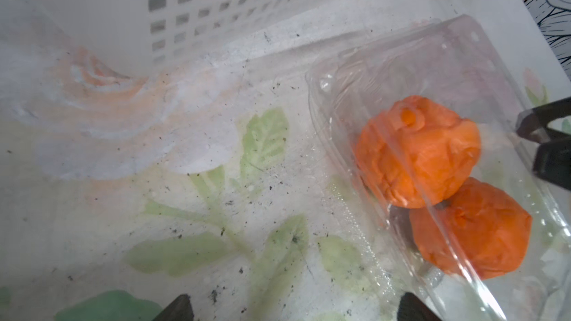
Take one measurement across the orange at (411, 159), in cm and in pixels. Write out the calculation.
Physical size ≈ 6.6 cm
Opposite edges: (389, 202), (441, 105)
Size in pixels = √((441 − 389)² + (202 − 105)²) = 110 px
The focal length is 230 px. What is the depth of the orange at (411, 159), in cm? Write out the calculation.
Distance from the camera = focal length × physical size / size in pixels = 230 × 6.6 / 110 = 13.8 cm
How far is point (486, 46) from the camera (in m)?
0.283
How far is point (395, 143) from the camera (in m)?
0.139
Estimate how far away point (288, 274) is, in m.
0.133
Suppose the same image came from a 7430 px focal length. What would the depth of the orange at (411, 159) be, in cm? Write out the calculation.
Distance from the camera = focal length × physical size / size in pixels = 7430 × 6.6 / 110 = 445.8 cm
